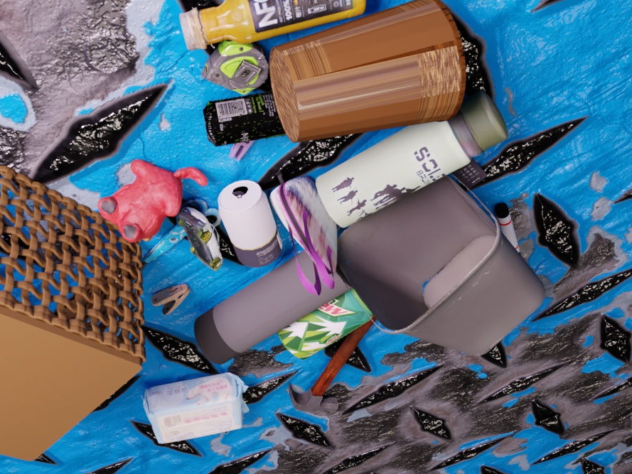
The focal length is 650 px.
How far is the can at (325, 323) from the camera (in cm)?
100.6
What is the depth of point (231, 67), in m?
0.700
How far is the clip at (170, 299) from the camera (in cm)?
96.9
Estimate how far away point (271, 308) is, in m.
0.927
